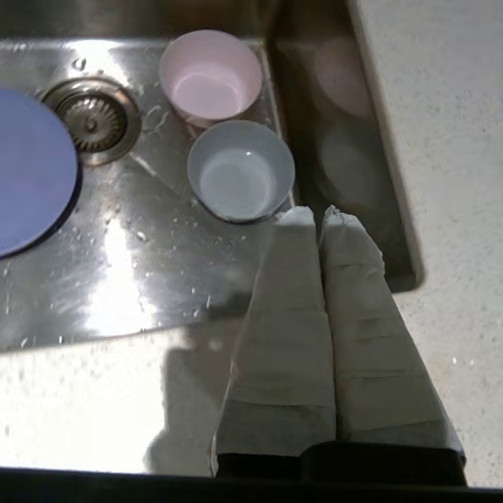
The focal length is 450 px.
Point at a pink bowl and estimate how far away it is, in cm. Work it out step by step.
Pixel: (209, 67)
Opposite edges: (164, 91), (257, 59)
Size in the image = √((257 − 164)² + (91 − 59)²) = 98 px
True size ≈ 12.4 cm
Depth = focal length × true size ÷ size in the image = 450 × 12.4 ÷ 98 = 56.9 cm
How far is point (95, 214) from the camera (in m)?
0.52
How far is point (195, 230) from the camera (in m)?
0.54
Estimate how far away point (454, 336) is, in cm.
32.4
